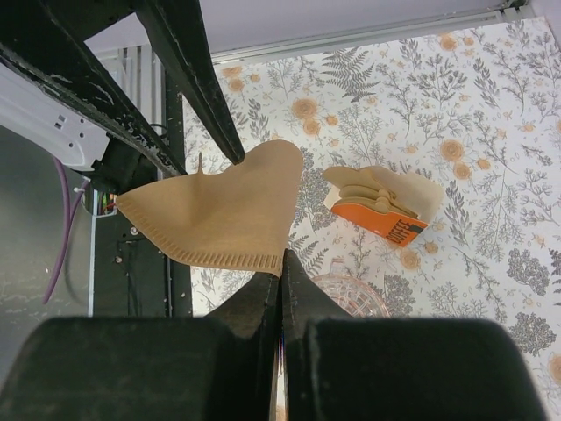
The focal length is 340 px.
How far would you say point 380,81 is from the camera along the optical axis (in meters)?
0.631

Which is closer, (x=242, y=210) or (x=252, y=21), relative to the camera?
(x=242, y=210)

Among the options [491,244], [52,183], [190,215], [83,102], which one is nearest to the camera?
[83,102]

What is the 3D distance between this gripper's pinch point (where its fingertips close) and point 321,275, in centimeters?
38.1

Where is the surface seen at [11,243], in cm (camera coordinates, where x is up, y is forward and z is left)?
(-5.1, 59.2, 47.5)

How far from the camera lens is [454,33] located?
64.8cm

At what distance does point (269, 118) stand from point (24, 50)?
55.2cm

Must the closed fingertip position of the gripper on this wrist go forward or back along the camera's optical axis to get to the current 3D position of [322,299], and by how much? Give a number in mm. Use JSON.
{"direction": "back", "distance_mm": 60}

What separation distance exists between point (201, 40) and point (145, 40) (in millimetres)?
700

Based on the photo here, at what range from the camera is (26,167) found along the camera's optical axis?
634 mm

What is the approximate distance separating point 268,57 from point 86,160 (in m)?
0.416

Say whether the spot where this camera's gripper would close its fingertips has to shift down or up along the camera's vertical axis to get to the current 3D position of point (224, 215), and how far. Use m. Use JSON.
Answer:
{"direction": "up", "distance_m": 0.019}

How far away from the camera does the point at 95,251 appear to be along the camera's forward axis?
0.575m

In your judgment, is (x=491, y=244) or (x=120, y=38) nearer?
(x=491, y=244)

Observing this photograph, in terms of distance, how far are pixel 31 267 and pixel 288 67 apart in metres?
0.580

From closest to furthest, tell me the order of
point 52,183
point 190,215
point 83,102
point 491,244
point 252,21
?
1. point 83,102
2. point 190,215
3. point 491,244
4. point 52,183
5. point 252,21

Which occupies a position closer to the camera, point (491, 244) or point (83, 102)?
point (83, 102)

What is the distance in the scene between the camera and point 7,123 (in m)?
0.374

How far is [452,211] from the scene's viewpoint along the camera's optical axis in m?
0.550

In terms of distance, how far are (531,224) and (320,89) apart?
1.373 ft

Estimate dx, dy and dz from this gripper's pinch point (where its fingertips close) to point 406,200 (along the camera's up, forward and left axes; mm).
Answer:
(37, 293, -160)

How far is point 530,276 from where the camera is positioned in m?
0.512

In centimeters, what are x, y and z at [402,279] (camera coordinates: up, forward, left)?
(-10.0, 52.6, -18.2)

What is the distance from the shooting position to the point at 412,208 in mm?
437

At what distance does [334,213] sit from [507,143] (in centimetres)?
31.9

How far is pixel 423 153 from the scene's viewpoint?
1.912 ft

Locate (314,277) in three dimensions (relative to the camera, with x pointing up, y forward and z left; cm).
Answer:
(-9.7, 52.7, -4.6)
